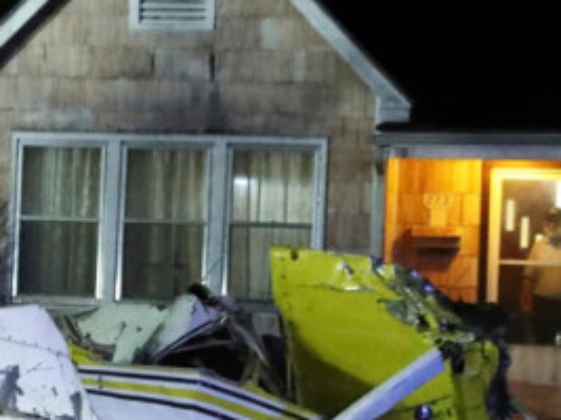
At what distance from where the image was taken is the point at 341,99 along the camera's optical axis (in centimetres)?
1426

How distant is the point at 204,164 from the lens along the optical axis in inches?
575

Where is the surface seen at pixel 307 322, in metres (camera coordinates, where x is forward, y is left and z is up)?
(9.14, -0.14, -0.58)

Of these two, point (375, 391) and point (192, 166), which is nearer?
point (375, 391)

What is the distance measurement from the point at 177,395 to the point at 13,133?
22.5 feet

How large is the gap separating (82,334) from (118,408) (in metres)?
1.71

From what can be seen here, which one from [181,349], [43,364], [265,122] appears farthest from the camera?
[265,122]

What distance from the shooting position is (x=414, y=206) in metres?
15.8

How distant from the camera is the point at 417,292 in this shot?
8.92 meters

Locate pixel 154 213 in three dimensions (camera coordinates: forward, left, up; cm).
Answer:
(1469, 105, -3)

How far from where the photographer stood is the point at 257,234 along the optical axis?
14.5 metres

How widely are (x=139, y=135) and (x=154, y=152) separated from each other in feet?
0.66

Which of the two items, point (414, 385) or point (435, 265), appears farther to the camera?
point (435, 265)

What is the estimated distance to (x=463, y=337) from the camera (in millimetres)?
8770

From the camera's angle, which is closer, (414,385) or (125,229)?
(414,385)

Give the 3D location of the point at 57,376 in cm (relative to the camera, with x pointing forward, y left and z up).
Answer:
(751, 95, -71)

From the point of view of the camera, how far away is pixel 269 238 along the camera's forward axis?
14.5 meters

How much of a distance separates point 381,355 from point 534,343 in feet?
21.3

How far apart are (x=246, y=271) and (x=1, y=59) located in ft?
8.82

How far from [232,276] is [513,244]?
277cm

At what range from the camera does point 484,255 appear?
51.7 ft

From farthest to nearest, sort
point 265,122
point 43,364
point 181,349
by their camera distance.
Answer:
point 265,122 > point 181,349 > point 43,364

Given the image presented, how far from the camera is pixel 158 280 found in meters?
14.7
